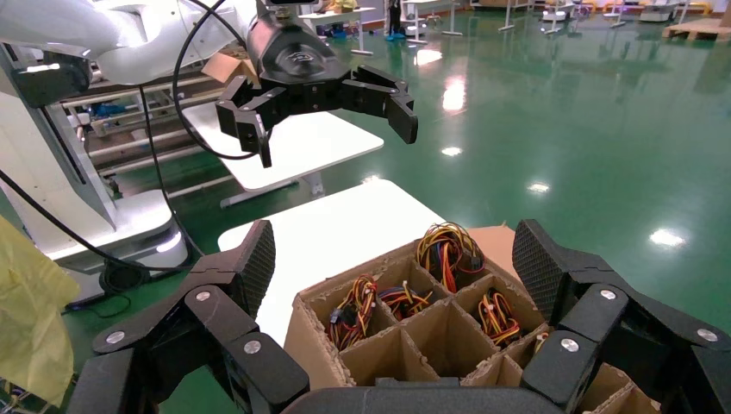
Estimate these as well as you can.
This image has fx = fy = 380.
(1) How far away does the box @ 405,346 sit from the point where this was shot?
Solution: Roughly 44.8 cm.
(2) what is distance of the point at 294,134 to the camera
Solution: Roughly 170.1 cm.
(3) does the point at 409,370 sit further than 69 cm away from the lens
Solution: No.
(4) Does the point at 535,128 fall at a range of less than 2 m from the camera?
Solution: No.
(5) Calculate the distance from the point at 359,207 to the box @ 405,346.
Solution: Roughly 70.5 cm.
